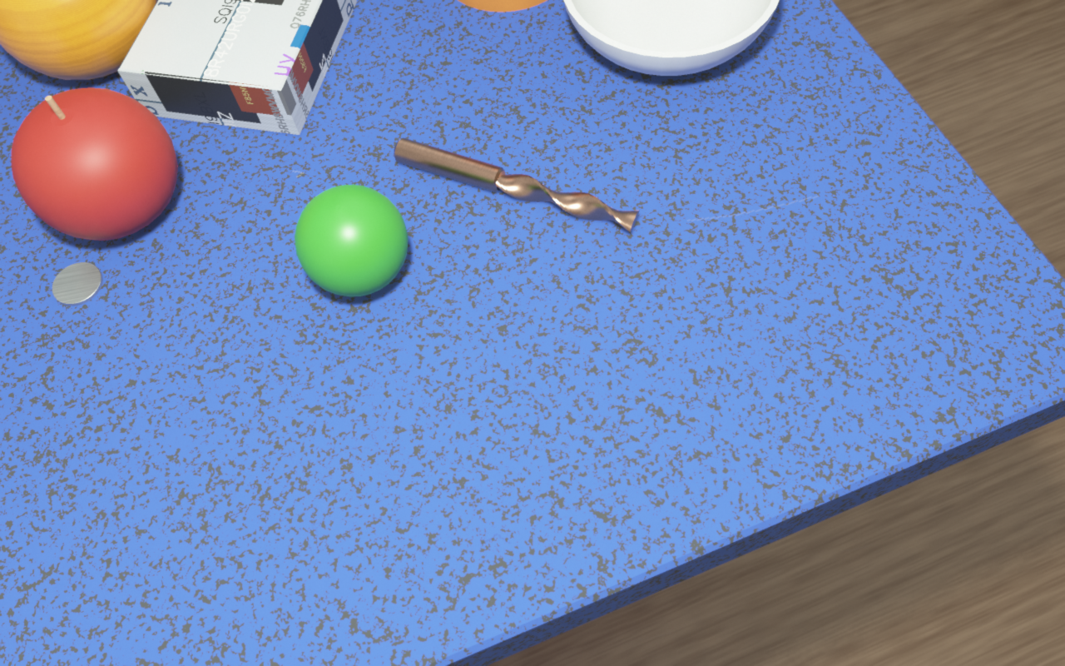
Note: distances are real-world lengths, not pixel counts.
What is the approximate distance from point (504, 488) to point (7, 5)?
0.289m

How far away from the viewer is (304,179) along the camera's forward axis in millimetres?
405

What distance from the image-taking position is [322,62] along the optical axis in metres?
0.428

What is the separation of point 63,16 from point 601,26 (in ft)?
0.758

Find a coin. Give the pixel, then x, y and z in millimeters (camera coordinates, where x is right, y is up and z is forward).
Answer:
(77, 284), at (-186, 20, 383)

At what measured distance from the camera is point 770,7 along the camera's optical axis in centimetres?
39.4

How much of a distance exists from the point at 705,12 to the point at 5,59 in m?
0.336

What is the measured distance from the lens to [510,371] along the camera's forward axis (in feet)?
1.157

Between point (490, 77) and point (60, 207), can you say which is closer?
point (60, 207)

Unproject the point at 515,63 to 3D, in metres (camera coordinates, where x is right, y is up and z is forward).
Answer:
(-0.008, 0.123, 0.430)

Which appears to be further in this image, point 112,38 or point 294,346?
point 112,38

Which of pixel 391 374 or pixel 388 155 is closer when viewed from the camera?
pixel 391 374

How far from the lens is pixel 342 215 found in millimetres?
340

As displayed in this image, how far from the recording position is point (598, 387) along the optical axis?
0.347m

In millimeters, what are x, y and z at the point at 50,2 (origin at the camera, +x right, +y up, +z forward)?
(-200, 137, 388)

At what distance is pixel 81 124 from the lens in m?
0.353

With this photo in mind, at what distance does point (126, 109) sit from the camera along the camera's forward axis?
36.5 cm

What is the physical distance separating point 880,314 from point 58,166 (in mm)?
313
